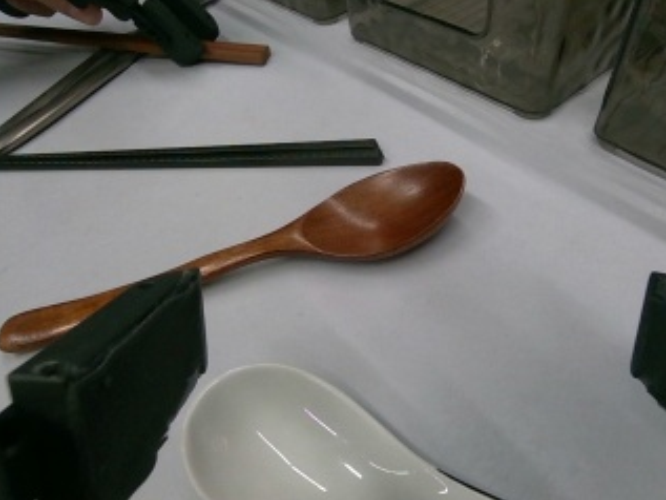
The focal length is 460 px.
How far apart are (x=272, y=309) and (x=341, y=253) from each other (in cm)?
3.3

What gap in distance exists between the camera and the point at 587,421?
125mm

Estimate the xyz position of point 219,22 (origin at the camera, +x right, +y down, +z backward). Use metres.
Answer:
(-0.085, -0.172, -0.351)

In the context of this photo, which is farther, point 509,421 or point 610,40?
point 610,40

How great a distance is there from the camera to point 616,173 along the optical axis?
0.182 meters

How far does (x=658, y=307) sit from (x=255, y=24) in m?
0.337

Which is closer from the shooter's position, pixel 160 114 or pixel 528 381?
pixel 528 381

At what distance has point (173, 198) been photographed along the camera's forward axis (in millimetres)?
224

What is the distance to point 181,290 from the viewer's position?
0.078 m

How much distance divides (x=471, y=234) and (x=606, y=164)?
70 millimetres

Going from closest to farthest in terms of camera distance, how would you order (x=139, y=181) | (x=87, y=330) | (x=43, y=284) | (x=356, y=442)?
(x=87, y=330)
(x=356, y=442)
(x=43, y=284)
(x=139, y=181)

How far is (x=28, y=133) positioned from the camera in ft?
0.917

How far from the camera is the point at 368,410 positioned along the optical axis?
14.0 centimetres

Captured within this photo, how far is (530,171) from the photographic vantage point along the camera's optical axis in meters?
0.192

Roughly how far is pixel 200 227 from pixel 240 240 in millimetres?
22

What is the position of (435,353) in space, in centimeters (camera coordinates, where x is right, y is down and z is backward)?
(3.4, 3.4, -14.8)

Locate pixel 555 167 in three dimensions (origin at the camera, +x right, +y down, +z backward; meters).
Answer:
(0.097, -0.036, -0.191)

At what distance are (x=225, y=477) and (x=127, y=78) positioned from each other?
0.280 metres

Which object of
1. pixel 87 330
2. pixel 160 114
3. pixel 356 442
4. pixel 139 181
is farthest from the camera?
pixel 160 114

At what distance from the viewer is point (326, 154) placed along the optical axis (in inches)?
8.51

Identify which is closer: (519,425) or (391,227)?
(519,425)

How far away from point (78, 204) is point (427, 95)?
185mm

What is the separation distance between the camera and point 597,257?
0.521ft
